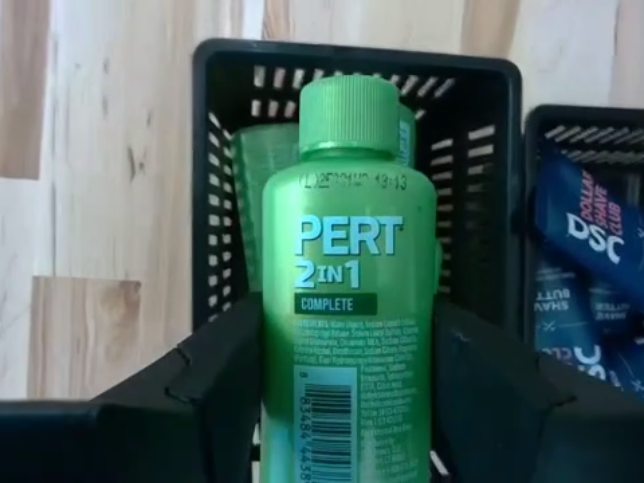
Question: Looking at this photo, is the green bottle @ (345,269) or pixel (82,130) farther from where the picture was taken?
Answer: pixel (82,130)

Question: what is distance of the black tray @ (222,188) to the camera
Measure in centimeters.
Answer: 16.0 centimeters

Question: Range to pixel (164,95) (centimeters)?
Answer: 19.1 centimeters

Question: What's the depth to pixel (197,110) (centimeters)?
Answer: 14.7 centimeters

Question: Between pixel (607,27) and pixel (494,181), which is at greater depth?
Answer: pixel (607,27)

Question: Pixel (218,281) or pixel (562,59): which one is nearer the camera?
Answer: pixel (218,281)

